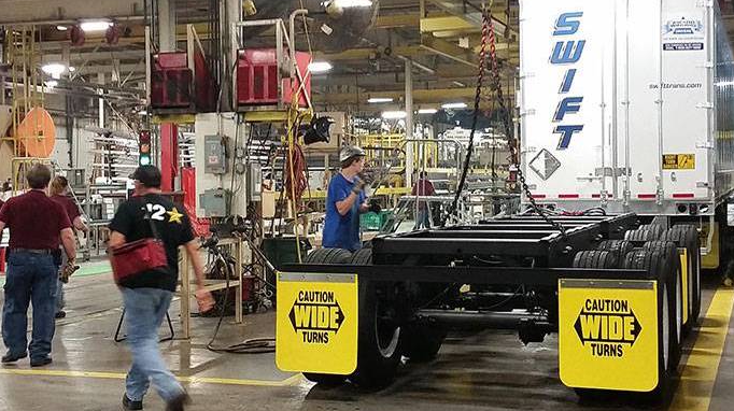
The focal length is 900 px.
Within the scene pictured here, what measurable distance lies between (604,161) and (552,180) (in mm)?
691

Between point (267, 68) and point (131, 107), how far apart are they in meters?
21.0

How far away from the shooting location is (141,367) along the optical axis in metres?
5.69

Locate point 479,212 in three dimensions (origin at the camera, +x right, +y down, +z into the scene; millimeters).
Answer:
(2824, 175, 22721)

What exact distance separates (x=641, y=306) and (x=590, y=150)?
623cm

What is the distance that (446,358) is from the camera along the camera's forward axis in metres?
7.86

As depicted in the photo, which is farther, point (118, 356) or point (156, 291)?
point (118, 356)

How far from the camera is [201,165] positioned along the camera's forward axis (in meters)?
10.4

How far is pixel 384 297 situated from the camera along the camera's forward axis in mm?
6759

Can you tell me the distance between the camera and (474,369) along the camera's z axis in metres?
7.38

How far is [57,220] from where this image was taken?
312 inches

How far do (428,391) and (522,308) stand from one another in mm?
1169

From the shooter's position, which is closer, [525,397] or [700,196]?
[525,397]

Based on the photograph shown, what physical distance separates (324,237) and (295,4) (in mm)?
8911

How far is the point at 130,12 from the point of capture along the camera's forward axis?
56.7ft

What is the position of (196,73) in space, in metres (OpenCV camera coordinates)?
(-1.94, -1.50, 10.26)

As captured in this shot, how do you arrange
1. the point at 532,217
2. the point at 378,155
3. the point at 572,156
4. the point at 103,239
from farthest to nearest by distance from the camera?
the point at 378,155 → the point at 103,239 → the point at 572,156 → the point at 532,217

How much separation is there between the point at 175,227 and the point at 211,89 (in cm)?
478

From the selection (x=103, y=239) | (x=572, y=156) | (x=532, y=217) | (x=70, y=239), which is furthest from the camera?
(x=103, y=239)

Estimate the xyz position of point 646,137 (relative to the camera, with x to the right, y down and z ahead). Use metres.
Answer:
(3.51, -0.86, 11.37)

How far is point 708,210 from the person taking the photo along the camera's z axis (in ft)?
37.2

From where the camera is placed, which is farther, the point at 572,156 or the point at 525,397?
the point at 572,156

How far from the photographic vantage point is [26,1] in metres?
18.6
